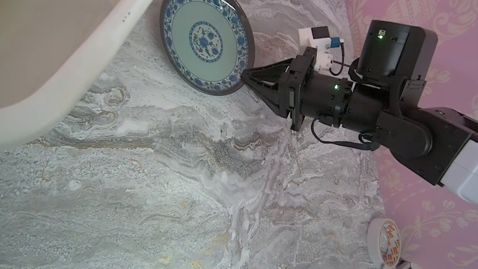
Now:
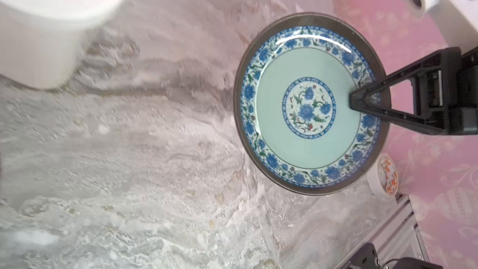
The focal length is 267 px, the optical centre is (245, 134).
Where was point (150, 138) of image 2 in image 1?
[127, 196]
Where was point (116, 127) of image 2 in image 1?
[89, 183]
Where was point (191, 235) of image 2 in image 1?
out of view
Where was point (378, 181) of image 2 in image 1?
[378, 248]
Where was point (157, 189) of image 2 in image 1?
[126, 255]
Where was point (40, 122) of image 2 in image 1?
[2, 177]
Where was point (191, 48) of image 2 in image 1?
[188, 95]
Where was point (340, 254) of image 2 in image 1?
out of view
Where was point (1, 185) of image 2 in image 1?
out of view
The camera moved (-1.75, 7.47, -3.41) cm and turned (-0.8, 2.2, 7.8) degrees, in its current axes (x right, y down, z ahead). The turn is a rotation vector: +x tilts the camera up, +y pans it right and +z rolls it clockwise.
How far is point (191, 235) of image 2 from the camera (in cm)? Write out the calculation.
In image 1: out of view, so can't triangulate
Estimated depth ≈ 33.5 cm
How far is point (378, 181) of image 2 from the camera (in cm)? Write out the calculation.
In image 1: (378, 248)
Lens distortion: small, but non-square pixels can throw off triangulation
Estimated depth ≈ 57.7 cm
